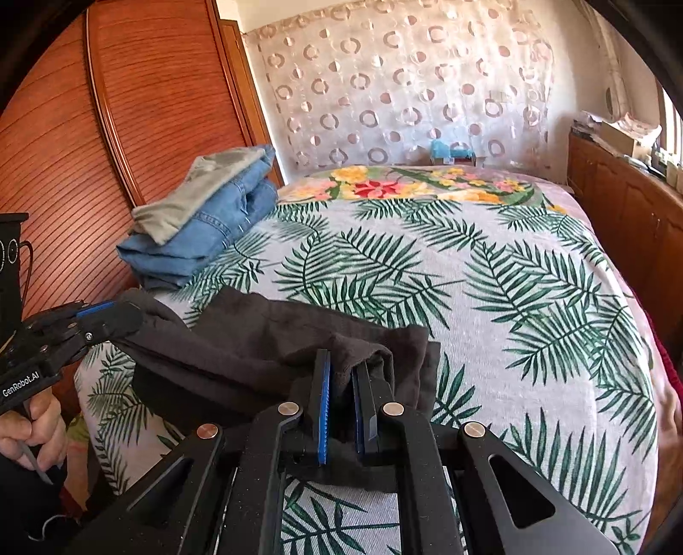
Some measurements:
[request] Is it the case that the bed at (534, 273) is closer to the camera than the spot at pixel (170, 318)? (yes/no)
Answer 'missing' if you can't see it.
[reply] no
[request] How much distance lies between the spot at pixel (513, 212) and the spot at pixel (280, 131), point to point (cm)? Number only.
[reply] 226.0
